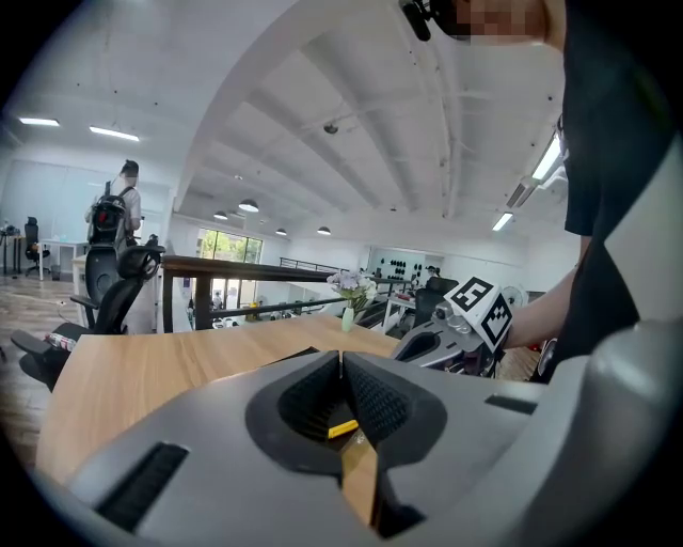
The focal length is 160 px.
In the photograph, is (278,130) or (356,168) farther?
(356,168)

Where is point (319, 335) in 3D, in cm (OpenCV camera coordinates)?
(-10.0, 29.1, 71.9)

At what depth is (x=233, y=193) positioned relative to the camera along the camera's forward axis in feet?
16.005

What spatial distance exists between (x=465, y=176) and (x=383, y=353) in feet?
13.842

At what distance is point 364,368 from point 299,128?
386.3cm

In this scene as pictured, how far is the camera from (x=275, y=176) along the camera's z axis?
4.101 meters

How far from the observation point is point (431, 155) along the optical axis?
258.3cm

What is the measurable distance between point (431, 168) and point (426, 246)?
2689 mm

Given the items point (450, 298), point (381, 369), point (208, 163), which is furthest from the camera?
point (208, 163)

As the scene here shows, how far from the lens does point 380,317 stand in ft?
8.576

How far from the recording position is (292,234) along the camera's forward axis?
240.50 inches

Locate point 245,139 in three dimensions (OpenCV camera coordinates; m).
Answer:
(-2.092, -2.949, 2.638)

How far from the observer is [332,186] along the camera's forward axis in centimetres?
460.0

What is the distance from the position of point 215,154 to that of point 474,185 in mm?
6413

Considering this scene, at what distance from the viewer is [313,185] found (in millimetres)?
4595

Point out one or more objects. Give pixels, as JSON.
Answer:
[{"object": "yellow handle", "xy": [342, 428]}]

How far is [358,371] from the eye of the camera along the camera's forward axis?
0.285 feet

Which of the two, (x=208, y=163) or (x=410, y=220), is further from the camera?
(x=410, y=220)
